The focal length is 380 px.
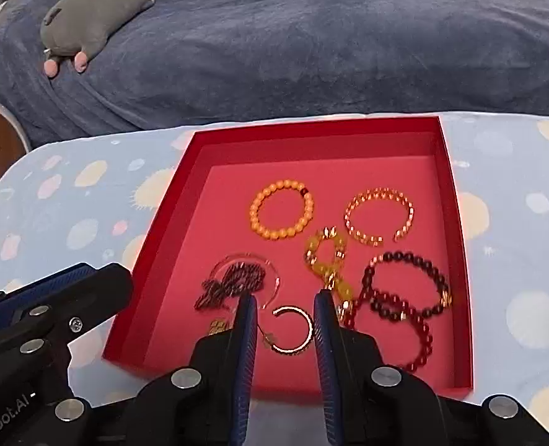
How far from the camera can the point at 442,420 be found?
0.063m

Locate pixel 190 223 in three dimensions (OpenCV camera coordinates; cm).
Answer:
(-8.2, 0.1, 37.0)

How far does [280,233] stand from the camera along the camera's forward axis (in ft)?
1.084

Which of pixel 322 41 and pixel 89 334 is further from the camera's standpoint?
pixel 322 41

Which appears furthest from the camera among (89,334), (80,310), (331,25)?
(331,25)

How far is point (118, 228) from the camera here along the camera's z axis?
396 mm

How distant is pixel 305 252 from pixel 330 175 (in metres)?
0.092

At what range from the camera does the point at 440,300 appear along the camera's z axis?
0.841ft

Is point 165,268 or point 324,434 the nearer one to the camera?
point 324,434

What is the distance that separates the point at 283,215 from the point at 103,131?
848 mm

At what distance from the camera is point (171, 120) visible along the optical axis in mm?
938

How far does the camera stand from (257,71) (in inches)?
31.68

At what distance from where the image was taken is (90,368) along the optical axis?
0.293m

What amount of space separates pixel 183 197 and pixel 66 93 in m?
0.875

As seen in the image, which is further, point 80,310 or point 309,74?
point 309,74

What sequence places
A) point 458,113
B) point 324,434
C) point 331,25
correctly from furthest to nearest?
point 331,25
point 458,113
point 324,434

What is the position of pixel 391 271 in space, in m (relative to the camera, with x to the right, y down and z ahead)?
(0.090, 0.037, 0.285)

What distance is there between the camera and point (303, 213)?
343 mm

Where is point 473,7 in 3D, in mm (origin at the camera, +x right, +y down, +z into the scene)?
(417, -454, 639)

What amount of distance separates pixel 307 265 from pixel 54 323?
22.9 centimetres

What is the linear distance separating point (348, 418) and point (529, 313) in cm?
23.5

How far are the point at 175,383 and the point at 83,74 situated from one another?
1103mm

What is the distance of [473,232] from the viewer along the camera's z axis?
0.941 feet
